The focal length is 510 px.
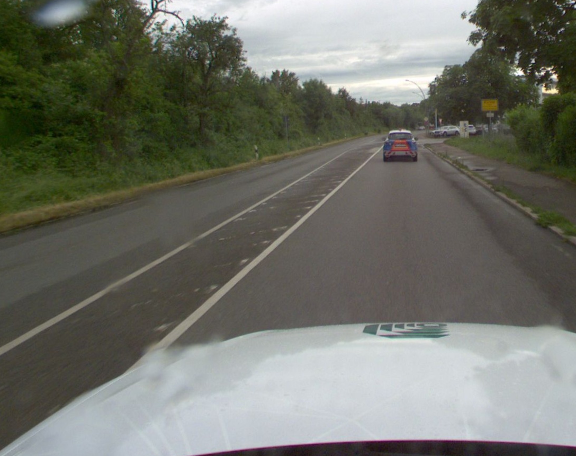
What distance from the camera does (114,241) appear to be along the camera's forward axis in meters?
8.88

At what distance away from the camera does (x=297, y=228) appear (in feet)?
28.0

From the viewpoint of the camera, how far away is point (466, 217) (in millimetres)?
8578

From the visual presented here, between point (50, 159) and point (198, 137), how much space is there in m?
11.8

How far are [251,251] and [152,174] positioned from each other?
15057mm

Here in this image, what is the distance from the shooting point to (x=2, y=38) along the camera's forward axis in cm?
2392

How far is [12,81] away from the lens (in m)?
18.9

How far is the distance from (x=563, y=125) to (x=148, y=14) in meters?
14.9

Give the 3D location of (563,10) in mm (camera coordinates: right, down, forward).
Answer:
(8551, -6551, 13875)

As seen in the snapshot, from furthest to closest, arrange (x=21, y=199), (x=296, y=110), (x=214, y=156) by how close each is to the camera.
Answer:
1. (x=296, y=110)
2. (x=214, y=156)
3. (x=21, y=199)

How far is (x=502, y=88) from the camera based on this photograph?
48.3 meters

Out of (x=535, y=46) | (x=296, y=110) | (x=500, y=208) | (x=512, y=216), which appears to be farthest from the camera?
(x=296, y=110)

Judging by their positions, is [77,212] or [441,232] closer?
[441,232]

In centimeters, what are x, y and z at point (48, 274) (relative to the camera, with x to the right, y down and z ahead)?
(-275, 48, 713)

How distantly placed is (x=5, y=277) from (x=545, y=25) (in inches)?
564

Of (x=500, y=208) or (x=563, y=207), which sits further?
(x=500, y=208)

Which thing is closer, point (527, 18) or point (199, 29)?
point (527, 18)

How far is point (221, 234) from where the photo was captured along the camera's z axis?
28.1ft

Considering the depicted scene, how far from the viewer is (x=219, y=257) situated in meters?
6.83

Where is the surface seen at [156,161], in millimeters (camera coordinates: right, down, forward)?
(-5786, -3115, 25289)

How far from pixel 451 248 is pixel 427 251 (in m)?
0.34

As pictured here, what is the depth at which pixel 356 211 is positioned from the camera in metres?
10.0

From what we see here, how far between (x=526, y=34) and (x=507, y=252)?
9.37 metres
